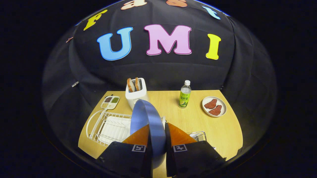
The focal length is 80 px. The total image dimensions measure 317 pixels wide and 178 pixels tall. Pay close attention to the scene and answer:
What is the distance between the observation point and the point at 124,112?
490 mm

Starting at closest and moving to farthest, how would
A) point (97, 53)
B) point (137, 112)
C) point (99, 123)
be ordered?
point (137, 112), point (99, 123), point (97, 53)

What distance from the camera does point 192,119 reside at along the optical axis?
0.432m

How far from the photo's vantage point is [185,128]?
15.27 inches

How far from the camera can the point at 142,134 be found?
9.9 centimetres

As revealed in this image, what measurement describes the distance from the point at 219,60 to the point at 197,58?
27.1 centimetres

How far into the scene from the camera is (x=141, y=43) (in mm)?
473

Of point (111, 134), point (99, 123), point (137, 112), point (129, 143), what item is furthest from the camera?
point (99, 123)

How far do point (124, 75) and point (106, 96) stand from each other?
0.932ft

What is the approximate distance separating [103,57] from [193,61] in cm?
77.1

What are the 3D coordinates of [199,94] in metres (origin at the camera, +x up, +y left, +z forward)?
(-0.022, -0.318, 0.604)

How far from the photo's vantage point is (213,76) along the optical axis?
2.254ft

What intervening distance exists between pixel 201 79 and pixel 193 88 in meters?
0.134

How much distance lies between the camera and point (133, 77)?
0.668m

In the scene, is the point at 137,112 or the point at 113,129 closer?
the point at 137,112

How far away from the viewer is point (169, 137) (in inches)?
3.62

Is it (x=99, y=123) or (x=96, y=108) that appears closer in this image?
(x=99, y=123)

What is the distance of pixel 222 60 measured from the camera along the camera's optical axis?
56.3 centimetres

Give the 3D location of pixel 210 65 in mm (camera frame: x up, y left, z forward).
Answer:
(284, -461, 606)

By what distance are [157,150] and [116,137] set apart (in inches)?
16.17

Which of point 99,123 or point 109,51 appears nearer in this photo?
point 99,123

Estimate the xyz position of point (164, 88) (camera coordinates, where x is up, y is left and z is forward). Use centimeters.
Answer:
(3.8, -3.3, 75.0)

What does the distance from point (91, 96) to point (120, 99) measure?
50.0 cm
